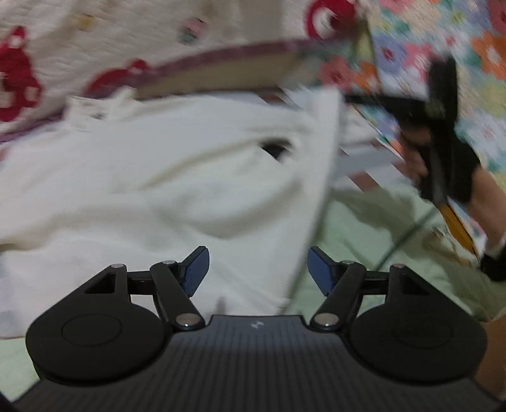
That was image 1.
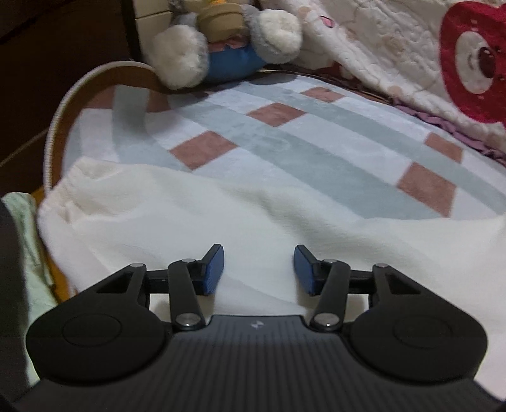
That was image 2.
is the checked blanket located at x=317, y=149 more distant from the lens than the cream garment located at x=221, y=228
Yes
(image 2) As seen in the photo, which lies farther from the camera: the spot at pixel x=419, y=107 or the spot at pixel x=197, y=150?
spot at pixel x=419, y=107
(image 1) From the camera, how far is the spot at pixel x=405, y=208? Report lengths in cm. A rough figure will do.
43
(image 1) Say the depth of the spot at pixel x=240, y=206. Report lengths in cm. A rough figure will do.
38
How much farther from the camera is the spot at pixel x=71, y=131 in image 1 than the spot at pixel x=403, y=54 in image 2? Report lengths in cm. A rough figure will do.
7
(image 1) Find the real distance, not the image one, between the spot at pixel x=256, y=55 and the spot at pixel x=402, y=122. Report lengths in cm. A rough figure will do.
54
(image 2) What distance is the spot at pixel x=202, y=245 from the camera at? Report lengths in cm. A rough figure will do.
17
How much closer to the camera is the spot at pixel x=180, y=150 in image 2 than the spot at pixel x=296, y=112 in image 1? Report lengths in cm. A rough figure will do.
35
